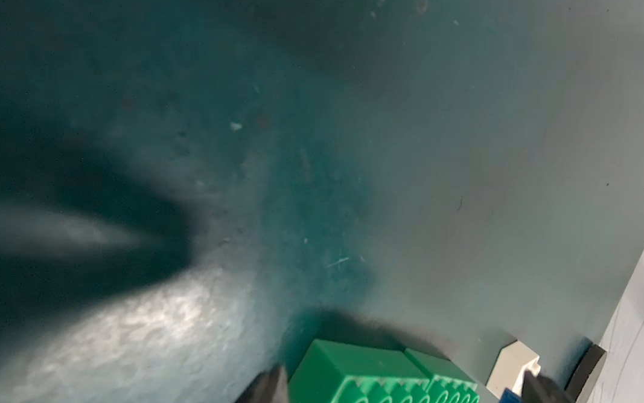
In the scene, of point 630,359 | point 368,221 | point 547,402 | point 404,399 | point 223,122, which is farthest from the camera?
point 630,359

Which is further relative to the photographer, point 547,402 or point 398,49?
point 398,49

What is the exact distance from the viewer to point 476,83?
0.470ft

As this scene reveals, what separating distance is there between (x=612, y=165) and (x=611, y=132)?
0.154ft

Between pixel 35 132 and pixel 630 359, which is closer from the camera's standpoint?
pixel 35 132

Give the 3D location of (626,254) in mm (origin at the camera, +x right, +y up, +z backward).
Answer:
(405, -68, -474)

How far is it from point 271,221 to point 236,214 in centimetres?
1.0

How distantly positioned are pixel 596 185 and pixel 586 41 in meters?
0.144

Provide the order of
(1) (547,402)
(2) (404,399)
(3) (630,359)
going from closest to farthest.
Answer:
(1) (547,402)
(2) (404,399)
(3) (630,359)

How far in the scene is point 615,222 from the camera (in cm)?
37.3

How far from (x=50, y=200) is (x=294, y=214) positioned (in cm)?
5.3

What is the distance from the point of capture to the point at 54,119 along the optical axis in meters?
0.080

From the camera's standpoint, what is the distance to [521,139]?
0.182 meters

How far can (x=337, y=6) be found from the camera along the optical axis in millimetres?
99

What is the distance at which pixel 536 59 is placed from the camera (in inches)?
6.35

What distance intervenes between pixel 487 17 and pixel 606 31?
120mm

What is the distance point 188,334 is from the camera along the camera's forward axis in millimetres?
115

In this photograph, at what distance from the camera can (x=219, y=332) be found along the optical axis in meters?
0.121

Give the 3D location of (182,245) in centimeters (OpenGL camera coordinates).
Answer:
(-3.1, -0.9, -10.3)

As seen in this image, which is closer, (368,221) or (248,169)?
(248,169)

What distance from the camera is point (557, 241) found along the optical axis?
27.4 centimetres

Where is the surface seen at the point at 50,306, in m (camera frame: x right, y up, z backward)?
(-0.051, -0.018, -0.093)
